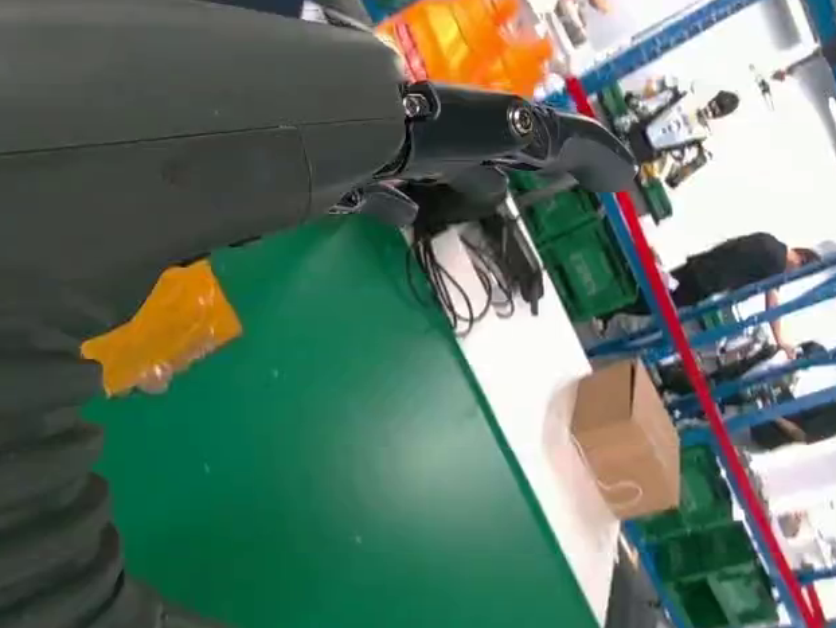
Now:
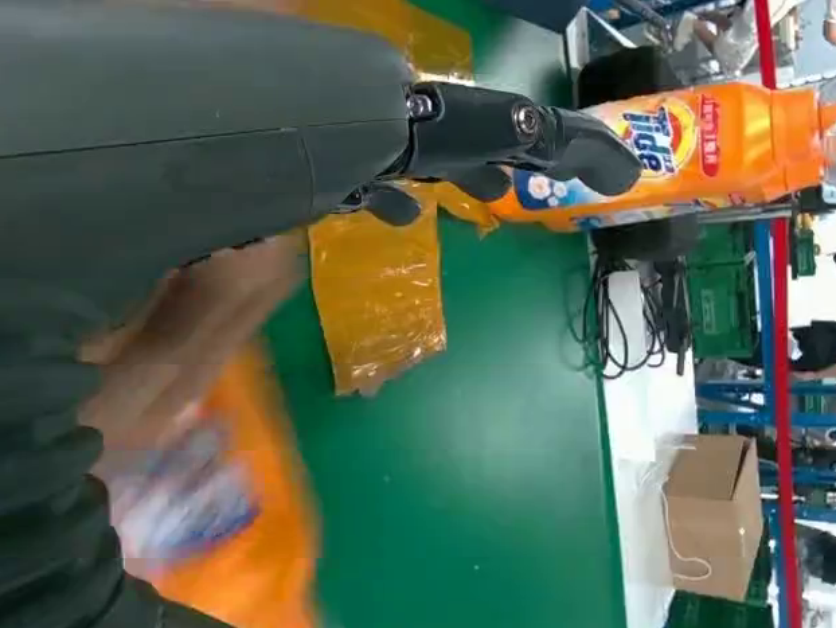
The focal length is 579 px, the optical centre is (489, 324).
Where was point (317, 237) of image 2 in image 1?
hidden
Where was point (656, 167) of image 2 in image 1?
hidden
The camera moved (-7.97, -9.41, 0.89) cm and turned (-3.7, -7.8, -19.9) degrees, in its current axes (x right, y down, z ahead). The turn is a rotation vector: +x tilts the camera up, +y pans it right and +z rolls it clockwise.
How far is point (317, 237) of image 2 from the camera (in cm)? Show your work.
Match in image 1: hidden, so can't triangulate
Estimated depth ≈ 33.7 cm
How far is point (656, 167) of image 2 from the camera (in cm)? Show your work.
Match in image 1: hidden, so can't triangulate
Estimated depth ≈ 43.3 cm
